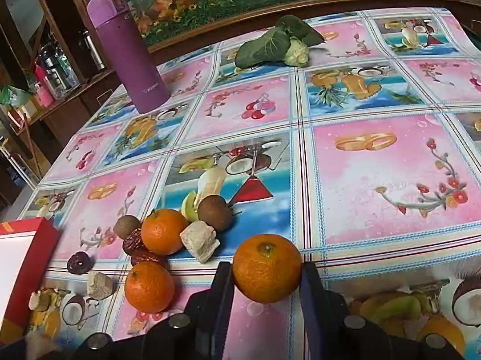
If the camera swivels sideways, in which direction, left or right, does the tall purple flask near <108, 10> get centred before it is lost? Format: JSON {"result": "left"}
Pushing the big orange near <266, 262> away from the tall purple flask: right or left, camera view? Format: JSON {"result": "right"}
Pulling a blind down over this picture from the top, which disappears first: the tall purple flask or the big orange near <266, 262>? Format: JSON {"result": "the tall purple flask"}
